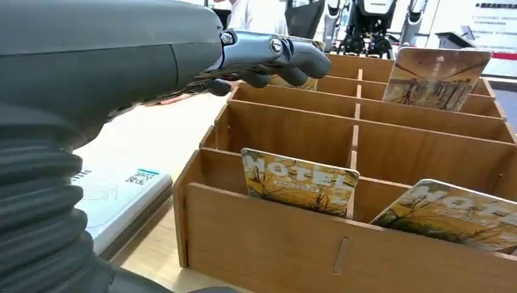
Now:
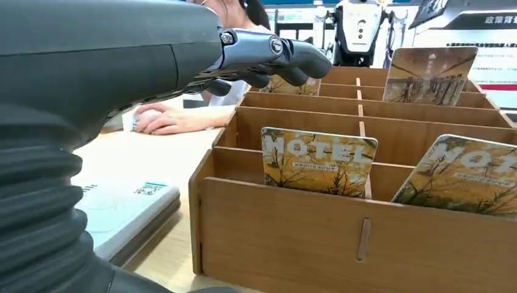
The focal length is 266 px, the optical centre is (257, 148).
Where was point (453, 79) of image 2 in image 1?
[461, 84]
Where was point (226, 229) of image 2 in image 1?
[210, 232]
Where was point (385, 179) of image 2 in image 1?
[370, 195]
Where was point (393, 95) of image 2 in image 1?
[394, 95]
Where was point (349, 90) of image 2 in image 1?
[349, 84]
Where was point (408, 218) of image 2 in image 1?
[386, 241]
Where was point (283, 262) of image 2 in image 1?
[264, 266]
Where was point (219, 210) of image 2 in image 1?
[203, 214]
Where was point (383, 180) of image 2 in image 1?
[369, 196]
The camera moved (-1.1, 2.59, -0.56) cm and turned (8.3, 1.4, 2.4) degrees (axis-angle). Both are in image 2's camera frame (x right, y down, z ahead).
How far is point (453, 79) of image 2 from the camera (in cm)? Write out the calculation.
Match in image 1: (461, 84)
Lens distortion: small
Corrected for the turn = (461, 84) rotated by (-8.3, -1.4, -2.4) degrees = (444, 117)
Shift in y = 117 - 79 = 38 px
Pixels from centre = 117 - 148 = -31 px
Depth = (focal length * move down - pixels from centre * move ahead) / shift = (266 * 2.59 - (-31) * (-0.56)) / 38 = (688.94 - 17.36) / 38 = 671.58 / 38 = 17.7 cm
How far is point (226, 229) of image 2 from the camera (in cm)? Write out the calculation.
Match in image 1: (210, 232)
Lens distortion: small
Corrected for the turn = (210, 232) rotated by (-8.3, -1.4, -2.4) degrees = (205, 279)
Shift in y = 279 - 229 = 50 px
Pixels from centre = 279 - 148 = 131 px
Depth = (focal length * move down - pixels from centre * move ahead) / shift = (266 * 2.59 - 131 * (-0.56)) / 50 = (688.94 - (-73.36)) / 50 = 762.3 / 50 = 15.2 cm
